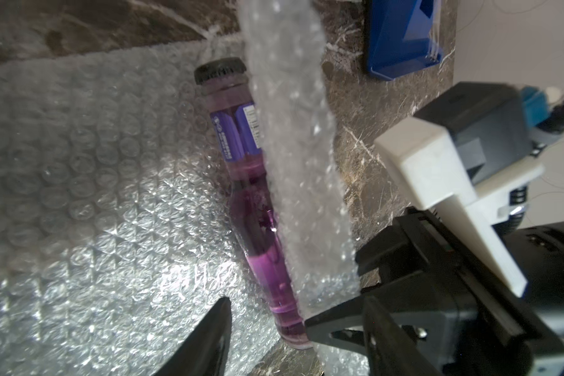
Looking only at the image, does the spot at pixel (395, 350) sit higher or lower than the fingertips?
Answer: Lower
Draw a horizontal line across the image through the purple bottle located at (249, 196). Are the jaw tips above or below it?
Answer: Below
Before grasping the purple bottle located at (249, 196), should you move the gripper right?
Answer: No
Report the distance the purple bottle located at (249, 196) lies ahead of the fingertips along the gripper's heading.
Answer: ~5.3 cm
